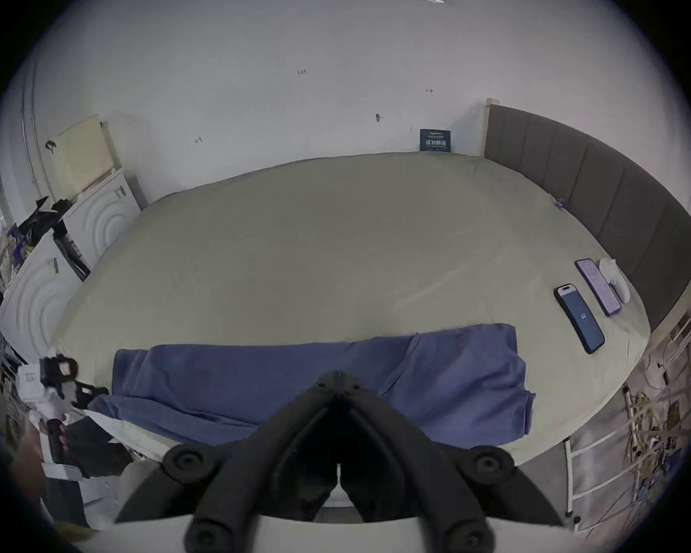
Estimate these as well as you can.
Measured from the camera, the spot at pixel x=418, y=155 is 906 millimetres away.
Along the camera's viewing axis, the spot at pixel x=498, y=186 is 582 millimetres out.
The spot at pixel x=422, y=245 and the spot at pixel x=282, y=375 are 337 millimetres apart.
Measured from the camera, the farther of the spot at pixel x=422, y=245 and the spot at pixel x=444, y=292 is the spot at pixel x=422, y=245.
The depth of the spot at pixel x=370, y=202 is 557 millimetres.
